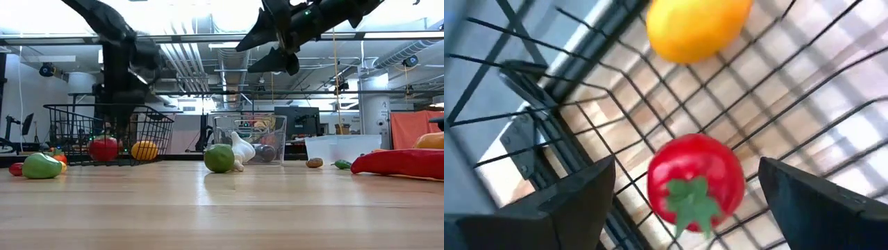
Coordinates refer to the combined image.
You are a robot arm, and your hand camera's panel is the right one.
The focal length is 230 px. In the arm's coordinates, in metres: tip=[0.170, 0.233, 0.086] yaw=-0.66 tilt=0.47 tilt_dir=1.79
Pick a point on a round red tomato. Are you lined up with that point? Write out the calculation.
Round red tomato: at (696, 182)
Spot straight below the gripper: (704, 153)
Gap right in the image ≈ -0.004 m
Gap up in the image ≈ -0.017 m
Image right, in the arm's axes = (cos(yaw), sin(yaw)) = (cos(-0.66), sin(-0.66)) = (0.790, -0.613)
Image up, in the arm's axes = (-sin(yaw), cos(yaw)) = (0.613, 0.790)
Move = gap right × image right + gap up × image up = -0.004 × (0.790, -0.613) + (-0.017) × (0.613, 0.790) = (-0.014, -0.011) m
Goal = tip + move = (0.170, 0.233) + (-0.014, -0.011) = (0.156, 0.222) m
Length of the move = √((-0.014)² + (-0.011)²) = 0.018 m
Lined up (within 0.02 m)? 0.018 < 0.02, so yes
